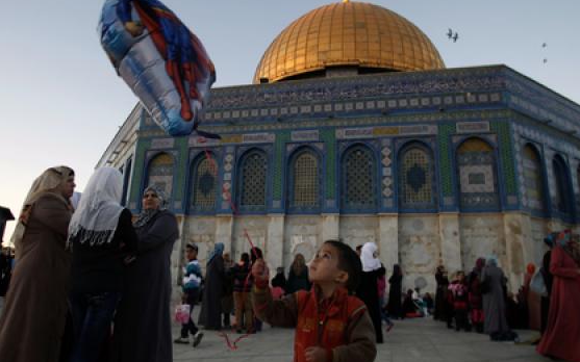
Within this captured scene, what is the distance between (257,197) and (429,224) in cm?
692

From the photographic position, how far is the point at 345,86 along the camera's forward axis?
17104 mm

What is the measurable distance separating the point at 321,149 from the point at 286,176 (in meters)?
1.82

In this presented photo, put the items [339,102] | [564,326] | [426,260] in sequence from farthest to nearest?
[339,102] → [426,260] → [564,326]

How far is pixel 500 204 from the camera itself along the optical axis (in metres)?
14.4

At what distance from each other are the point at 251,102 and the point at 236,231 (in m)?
5.84

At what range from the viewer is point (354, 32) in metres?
20.3

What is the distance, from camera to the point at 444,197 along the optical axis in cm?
1481

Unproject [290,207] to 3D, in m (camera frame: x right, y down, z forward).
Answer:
(0.01, 1.08, 16.08)

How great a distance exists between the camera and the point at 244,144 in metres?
17.2

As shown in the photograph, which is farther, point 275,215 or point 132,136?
point 132,136

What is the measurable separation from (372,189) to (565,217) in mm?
8089

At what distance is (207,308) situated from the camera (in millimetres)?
6795

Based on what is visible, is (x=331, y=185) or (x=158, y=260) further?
(x=331, y=185)

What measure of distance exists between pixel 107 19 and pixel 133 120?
1707 cm

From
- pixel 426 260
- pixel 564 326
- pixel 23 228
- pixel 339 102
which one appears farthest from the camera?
pixel 339 102

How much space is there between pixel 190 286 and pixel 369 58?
54.1ft

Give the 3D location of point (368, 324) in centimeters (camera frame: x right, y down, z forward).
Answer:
(30, 54, 148)

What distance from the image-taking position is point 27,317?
2353mm

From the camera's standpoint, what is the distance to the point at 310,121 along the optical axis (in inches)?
666

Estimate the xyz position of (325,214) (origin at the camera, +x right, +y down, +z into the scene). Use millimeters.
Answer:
(1391, 1322, 15443)

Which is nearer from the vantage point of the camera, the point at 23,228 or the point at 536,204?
the point at 23,228

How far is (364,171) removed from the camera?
633 inches
